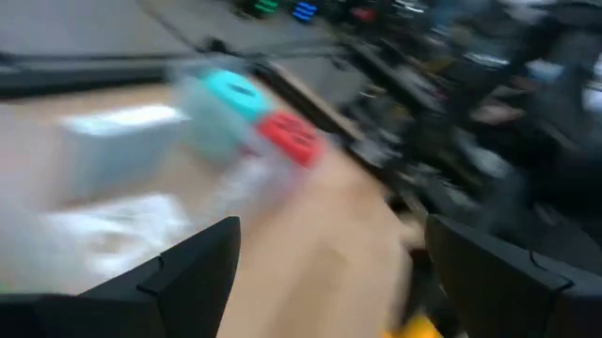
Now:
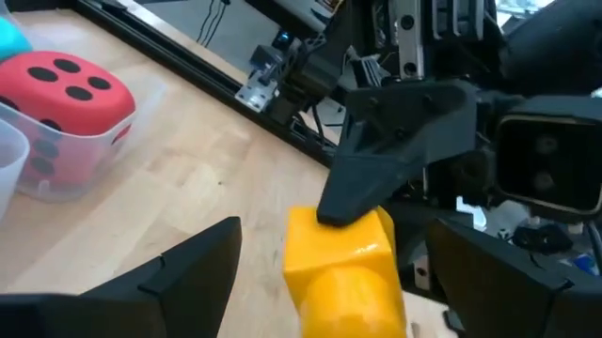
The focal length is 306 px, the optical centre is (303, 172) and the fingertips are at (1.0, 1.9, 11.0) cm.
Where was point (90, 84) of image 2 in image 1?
[303, 135]
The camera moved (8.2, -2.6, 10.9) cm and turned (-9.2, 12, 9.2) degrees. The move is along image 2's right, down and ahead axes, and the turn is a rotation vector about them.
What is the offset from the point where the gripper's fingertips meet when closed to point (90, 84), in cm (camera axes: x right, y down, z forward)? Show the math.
Same point in image 1: (303, 135)
Lens distortion: small
With the camera's turn undone = (303, 135) rotated by (9.2, -12, -9.2) degrees = (227, 88)
Disparity in x = 227 − 90 = 137 px
Pixels from centre = 227 − 303 = -76 px
Depth = (focal length × move right − pixels from centre × move ahead) ÷ disparity = (306 × 8.2 − (-76) × 10.9) ÷ 137 = (2509.2 − (-828.4)) ÷ 137 = 3337.6 ÷ 137 = 24.4 cm
Right of the camera ≈ -17.2 cm
Down from the camera ≈ -7.2 cm
From the fingertips = (right, down, depth) − fingertips = (-17.2, -7.2, 24.4) − (1.0, 1.9, 11.0) = (-18.2, -9.1, 13.4) cm
Between the fingers? no
